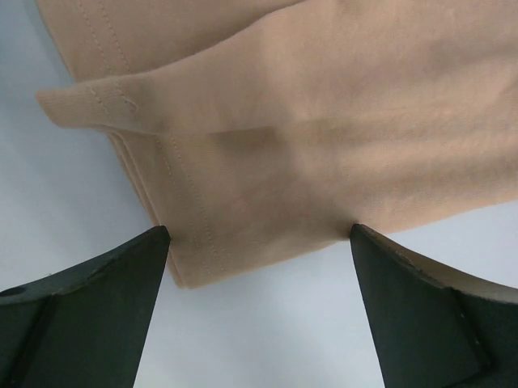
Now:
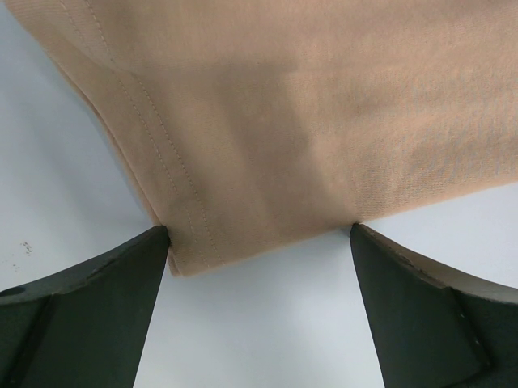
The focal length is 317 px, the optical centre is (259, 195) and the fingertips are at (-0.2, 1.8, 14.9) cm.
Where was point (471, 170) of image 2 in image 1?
[454, 194]
